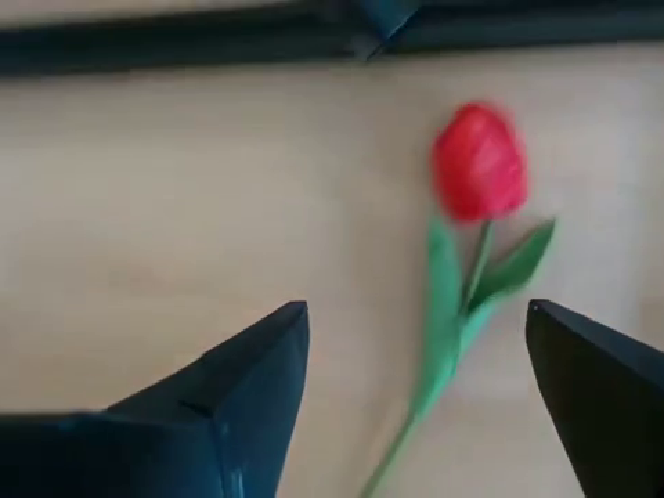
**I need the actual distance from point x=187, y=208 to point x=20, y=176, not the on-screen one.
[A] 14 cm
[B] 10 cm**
B

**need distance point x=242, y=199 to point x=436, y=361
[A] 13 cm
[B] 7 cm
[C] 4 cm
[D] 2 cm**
A

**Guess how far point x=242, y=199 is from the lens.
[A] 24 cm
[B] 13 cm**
A

